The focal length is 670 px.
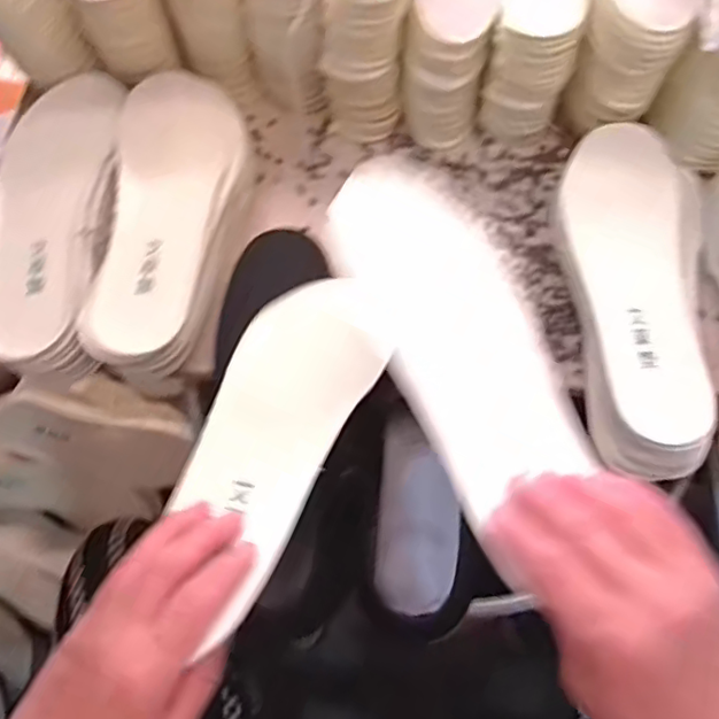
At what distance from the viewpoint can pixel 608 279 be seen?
1.522 ft

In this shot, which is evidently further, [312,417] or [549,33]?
[549,33]

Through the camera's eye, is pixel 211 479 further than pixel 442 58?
No

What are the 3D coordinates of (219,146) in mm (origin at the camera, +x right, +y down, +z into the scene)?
(-108, -166, 511)

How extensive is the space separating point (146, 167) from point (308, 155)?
14.2 centimetres

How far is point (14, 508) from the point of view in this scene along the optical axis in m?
0.925

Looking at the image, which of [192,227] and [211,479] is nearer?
[211,479]

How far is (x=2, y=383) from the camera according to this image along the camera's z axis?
41.64 inches

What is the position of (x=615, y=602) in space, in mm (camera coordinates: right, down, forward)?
(96, 91, 258)

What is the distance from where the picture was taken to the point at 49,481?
0.927m

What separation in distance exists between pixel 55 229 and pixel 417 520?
1.087ft

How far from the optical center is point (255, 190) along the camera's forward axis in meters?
0.566

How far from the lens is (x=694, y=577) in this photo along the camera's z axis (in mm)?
271

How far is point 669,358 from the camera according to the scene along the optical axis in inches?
17.18

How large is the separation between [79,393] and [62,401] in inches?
1.18

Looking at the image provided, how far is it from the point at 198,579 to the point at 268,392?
0.114m

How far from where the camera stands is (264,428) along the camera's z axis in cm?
39.3

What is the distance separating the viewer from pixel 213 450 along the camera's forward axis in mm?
386

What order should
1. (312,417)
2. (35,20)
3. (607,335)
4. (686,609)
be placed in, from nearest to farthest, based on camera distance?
(686,609)
(312,417)
(607,335)
(35,20)

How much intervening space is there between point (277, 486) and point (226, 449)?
0.127ft

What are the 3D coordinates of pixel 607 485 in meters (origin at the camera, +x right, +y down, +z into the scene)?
(0.110, 0.055, 0.299)

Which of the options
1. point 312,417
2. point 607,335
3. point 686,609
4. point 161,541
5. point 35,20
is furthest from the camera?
point 35,20

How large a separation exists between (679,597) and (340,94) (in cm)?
45.6
